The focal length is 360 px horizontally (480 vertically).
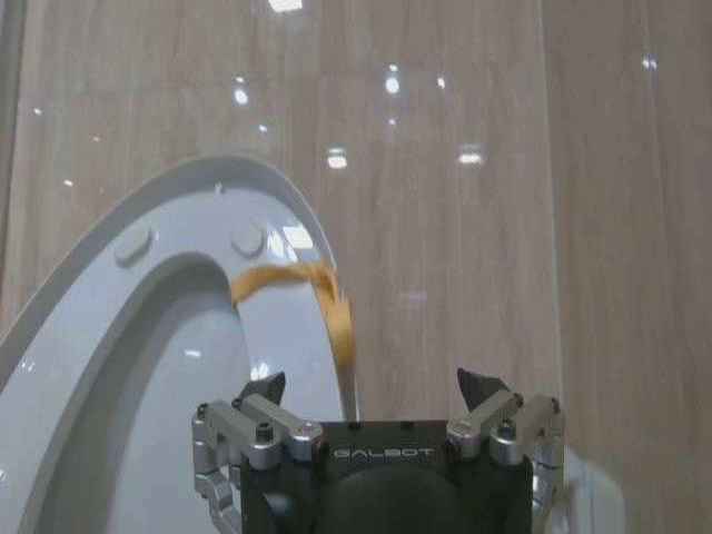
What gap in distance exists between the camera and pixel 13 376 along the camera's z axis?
35.2 centimetres

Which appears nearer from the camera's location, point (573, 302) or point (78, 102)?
point (573, 302)

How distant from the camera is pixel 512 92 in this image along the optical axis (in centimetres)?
61.1

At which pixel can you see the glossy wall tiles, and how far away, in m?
[445, 167], 0.611 m

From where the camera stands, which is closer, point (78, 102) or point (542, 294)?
point (542, 294)

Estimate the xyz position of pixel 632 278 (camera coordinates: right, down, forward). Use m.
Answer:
(0.313, 0.003, 0.414)

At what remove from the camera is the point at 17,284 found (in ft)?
2.261

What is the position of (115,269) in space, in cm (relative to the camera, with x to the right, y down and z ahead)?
(-25.7, -0.4, 37.6)

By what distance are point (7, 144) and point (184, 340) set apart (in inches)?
27.49

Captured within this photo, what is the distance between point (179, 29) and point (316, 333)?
2.226 feet

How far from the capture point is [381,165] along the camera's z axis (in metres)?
0.632

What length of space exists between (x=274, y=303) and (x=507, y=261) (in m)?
0.394

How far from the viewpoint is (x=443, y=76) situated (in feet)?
2.088

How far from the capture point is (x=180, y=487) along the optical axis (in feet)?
1.147

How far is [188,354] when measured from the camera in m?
0.380

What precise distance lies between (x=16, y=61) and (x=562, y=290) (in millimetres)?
1119

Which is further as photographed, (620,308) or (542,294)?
(542,294)

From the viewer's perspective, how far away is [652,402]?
14.95 inches
